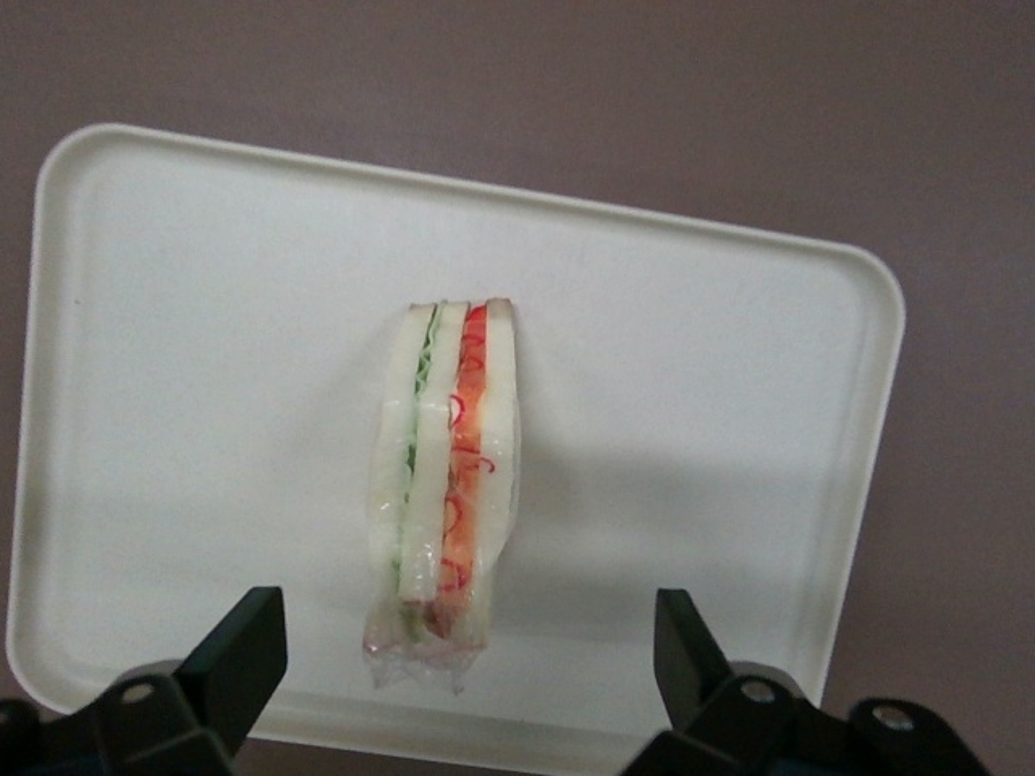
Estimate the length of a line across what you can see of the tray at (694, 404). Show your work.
Real size ≈ 38.4 cm
Edges: (22, 409), (860, 523)
Size in pixels = √((860 - 22)² + (523 - 409)²) = 846 px
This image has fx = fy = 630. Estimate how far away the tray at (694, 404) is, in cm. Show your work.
Depth = focal length × real size / size in pixels = 630 × 38.4 / 846 = 28.6 cm
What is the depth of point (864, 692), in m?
0.308
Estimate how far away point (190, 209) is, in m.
0.274
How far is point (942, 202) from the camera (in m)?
0.284
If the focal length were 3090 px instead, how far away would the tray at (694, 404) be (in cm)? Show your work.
Depth = focal length × real size / size in pixels = 3090 × 38.4 / 846 = 140.3 cm
